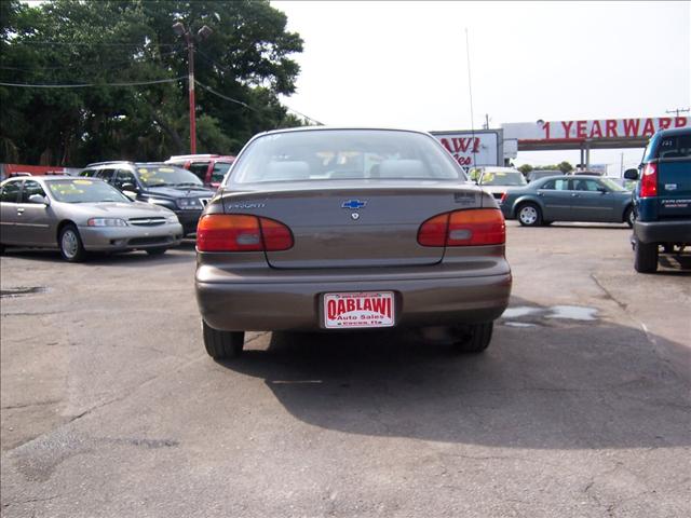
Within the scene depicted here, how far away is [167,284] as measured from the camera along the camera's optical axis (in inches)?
327

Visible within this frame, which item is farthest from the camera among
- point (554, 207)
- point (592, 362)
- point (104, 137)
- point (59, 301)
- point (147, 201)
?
point (104, 137)

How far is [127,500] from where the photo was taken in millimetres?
2904

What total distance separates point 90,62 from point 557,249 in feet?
94.8

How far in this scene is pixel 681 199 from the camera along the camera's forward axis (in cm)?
754

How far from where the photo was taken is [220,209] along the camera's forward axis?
3930mm

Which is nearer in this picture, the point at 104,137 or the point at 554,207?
the point at 554,207

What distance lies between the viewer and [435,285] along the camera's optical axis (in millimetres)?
3771

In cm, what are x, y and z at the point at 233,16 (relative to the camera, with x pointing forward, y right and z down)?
(4591, -743, -1612)

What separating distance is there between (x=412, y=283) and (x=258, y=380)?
1255 mm

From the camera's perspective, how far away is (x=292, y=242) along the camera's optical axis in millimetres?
3830

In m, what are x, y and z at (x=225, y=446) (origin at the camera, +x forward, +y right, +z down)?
(3.39, -0.59, 0.92)

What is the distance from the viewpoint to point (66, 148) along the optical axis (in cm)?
3672

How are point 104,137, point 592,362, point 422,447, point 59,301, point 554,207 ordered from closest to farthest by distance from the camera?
1. point 422,447
2. point 592,362
3. point 59,301
4. point 554,207
5. point 104,137

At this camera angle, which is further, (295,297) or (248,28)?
(248,28)

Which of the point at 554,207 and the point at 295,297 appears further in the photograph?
the point at 554,207

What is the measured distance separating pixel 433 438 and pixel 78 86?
108 feet

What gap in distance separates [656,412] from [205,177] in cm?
1321

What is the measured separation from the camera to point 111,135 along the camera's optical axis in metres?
36.8

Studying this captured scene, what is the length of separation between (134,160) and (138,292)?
32.0 metres

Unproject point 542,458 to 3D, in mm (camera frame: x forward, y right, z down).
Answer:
(3086, 881, 891)

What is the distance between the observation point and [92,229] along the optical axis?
1034 cm

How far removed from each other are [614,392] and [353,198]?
6.11 feet
